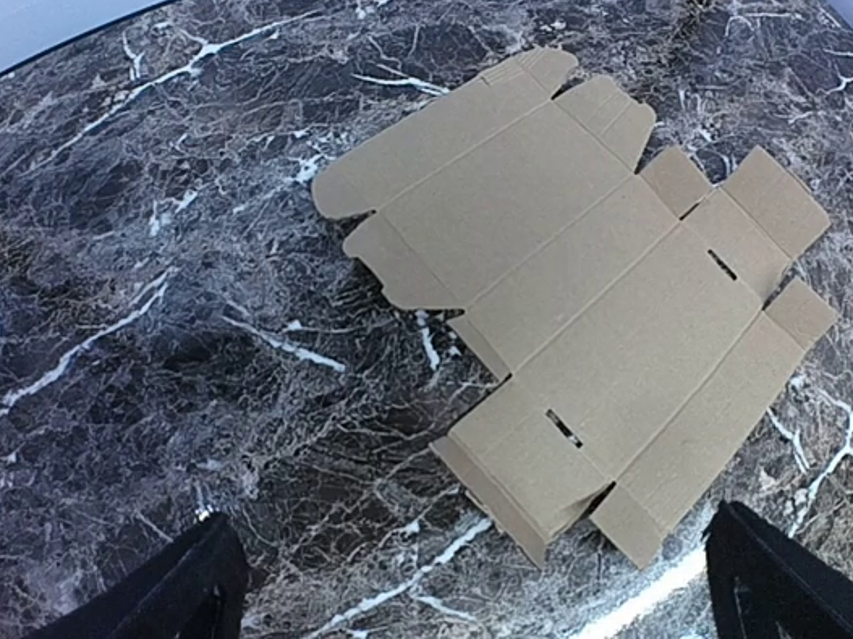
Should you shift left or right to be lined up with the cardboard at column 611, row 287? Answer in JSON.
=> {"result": "right"}
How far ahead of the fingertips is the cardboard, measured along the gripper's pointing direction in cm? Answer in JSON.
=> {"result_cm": 26.3}
